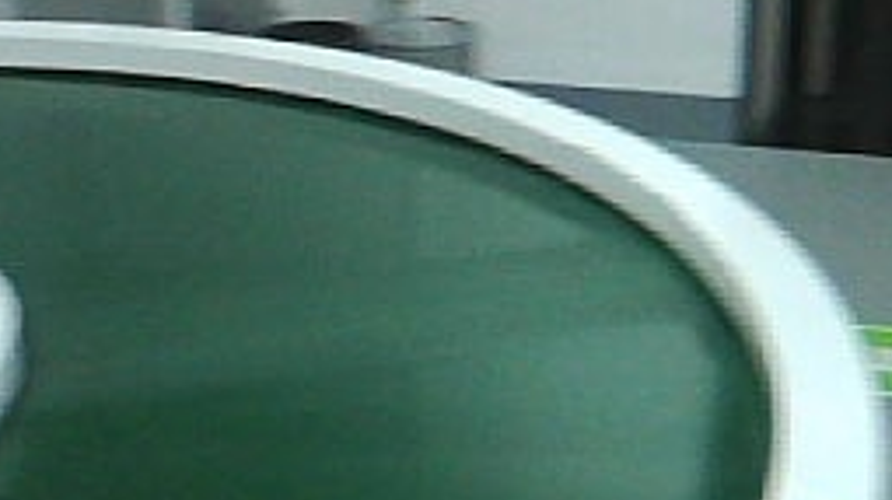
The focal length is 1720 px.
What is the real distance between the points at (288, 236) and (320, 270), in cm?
7.9
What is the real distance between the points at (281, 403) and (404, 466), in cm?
11.9
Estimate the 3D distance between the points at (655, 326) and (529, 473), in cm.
23.1
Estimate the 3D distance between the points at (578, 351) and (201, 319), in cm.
28.0
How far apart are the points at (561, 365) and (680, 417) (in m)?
0.12
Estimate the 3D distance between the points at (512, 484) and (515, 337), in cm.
22.0
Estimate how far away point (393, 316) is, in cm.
126.7
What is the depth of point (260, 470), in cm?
106.3
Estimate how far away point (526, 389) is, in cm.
116.0
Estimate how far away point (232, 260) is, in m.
1.35
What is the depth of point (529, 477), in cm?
104.9
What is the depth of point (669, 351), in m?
1.21
